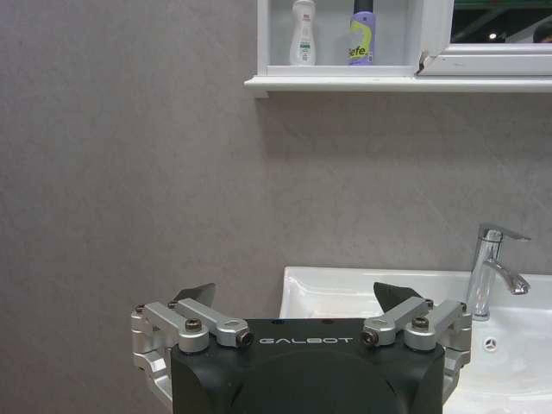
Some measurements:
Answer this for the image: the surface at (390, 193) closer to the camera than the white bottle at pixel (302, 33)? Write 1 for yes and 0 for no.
0
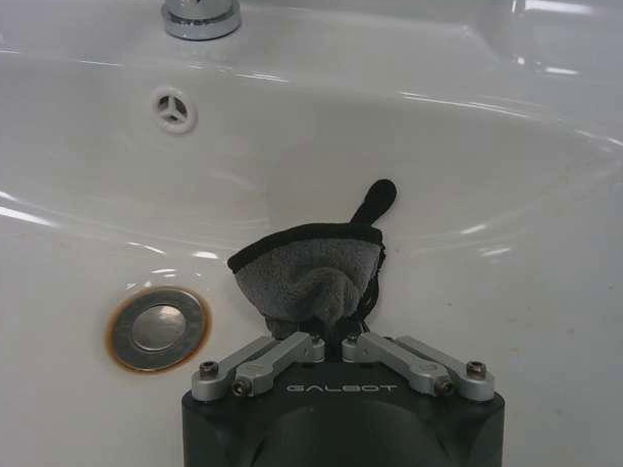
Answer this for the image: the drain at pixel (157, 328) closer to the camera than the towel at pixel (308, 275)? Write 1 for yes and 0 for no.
0
